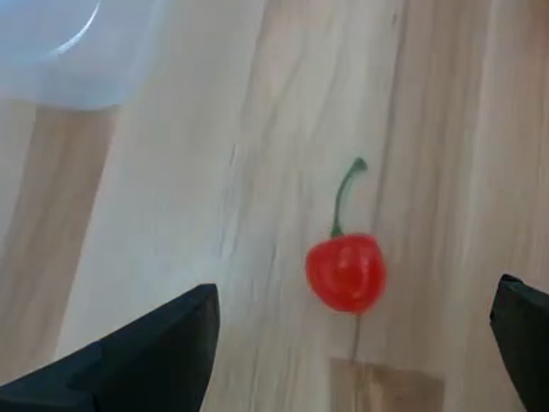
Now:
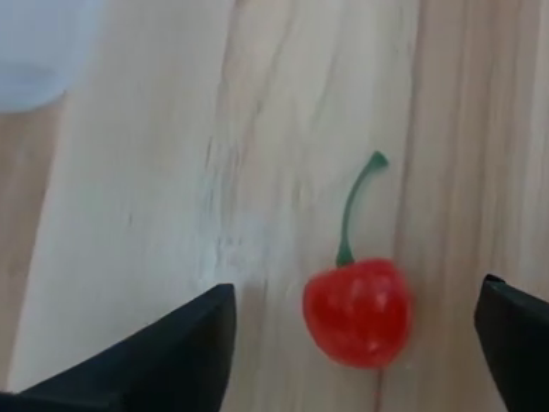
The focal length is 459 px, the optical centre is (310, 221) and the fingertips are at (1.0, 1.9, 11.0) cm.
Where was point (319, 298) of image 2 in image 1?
[317, 260]
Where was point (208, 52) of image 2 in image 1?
[235, 76]
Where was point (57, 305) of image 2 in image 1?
[104, 274]
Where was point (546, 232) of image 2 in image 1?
[484, 222]
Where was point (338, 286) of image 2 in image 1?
[332, 251]
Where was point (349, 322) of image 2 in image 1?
[339, 278]
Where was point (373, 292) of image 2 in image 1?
[357, 256]
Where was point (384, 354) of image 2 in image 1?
[364, 303]
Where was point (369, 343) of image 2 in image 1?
[352, 294]
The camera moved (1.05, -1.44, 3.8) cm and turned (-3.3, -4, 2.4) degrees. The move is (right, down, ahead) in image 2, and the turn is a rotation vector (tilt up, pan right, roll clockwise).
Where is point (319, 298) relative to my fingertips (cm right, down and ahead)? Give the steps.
Same point in image 1: (317, 260)
Lens distortion: small
Corrected for the turn = (317, 260) rotated by (3.3, 4, -2.4) degrees = (350, 233)
Parallax in y = 233 - 298 = -65 px
Pixels from centre = 233 - 221 = 12 px
Depth = (focal length × move down - pixels from centre × move ahead) / parallax = (459 × (-1.44) - 12 × 3.8) / (-65) = (-660.96 - 45.6) / (-65) = -706.56 / (-65) = 10.9 cm
Right of the camera = (x - centre x) × depth / focal length = (319 - 310) × 10.9 / 459 = 0.2 cm
Down from the camera = (y - centre y) × depth / focal length = (298 - 221) × 10.9 / 459 = 1.8 cm
Offset = (right, down, depth) - fingertips = (0.2, 1.8, 10.9) - (1.0, 1.9, 11.0) = (-0.8, -0.1, -0.1) cm
Between the fingers? yes
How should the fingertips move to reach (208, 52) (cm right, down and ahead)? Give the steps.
Same point in image 1: (235, 76)
Lens distortion: small
Corrected for the turn = (235, 76) rotated by (3.3, 4, -2.4) degrees = (260, 51)
Parallax in x = 260 - 208 = 52 px
Pixels from centre = 260 - 310 = -50 px
Depth = (focal length × move right - pixels from centre × move ahead) / parallax = (459 × 1.05 - (-50) × 3.8) / 52 = (481.95 - (-190)) / 52 = 671.95 / 52 = 12.9 cm
Right of the camera = (x - centre x) × depth / focal length = (208 - 310) × 12.9 / 459 = -2.9 cm
Down from the camera = (y - centre y) × depth / focal length = (52 - 221) × 12.9 / 459 = -4.7 cm
Offset = (right, down, depth) - fingertips = (-2.9, -4.7, 12.9) - (1.0, 1.9, 11.0) = (-3.9, -6.6, 1.9) cm
Between the fingers? no
